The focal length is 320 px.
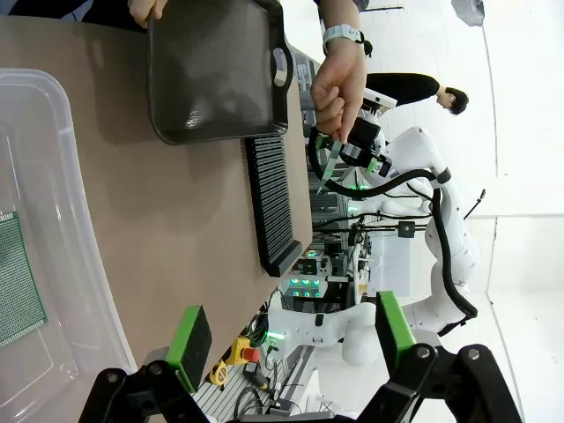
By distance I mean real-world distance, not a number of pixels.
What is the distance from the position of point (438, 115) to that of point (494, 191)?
53.40 inches

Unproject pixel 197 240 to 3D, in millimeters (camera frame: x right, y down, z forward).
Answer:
(-145, 41, 538)

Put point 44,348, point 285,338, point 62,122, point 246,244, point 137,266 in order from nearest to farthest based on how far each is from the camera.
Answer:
point 62,122 → point 44,348 → point 137,266 → point 246,244 → point 285,338

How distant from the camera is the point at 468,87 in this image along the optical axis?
11.686 feet

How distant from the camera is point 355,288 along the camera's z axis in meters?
2.825

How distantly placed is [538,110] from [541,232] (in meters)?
1.782

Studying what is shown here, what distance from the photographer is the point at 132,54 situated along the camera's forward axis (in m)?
0.378

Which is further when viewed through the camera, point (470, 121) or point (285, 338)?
point (470, 121)

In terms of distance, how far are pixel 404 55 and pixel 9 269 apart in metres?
4.600

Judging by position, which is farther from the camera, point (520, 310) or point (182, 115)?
point (520, 310)

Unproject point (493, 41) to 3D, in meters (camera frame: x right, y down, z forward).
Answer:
(2.859, -2.365, 3.193)

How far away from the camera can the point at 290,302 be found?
3.195m

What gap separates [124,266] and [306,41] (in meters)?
1.142

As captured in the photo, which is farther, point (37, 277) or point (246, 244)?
point (246, 244)

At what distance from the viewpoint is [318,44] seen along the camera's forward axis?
1.335 meters

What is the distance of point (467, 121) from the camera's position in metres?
3.711

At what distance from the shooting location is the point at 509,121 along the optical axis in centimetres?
345.3

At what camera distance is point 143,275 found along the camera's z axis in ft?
1.356

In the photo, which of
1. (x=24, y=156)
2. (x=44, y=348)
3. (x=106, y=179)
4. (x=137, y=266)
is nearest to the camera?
(x=24, y=156)

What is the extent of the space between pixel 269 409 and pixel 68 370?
1.021 m

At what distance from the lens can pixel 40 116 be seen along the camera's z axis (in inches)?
7.94

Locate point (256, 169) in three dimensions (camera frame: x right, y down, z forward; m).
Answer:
(-0.059, -0.105, 0.713)

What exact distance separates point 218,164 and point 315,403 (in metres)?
1.220
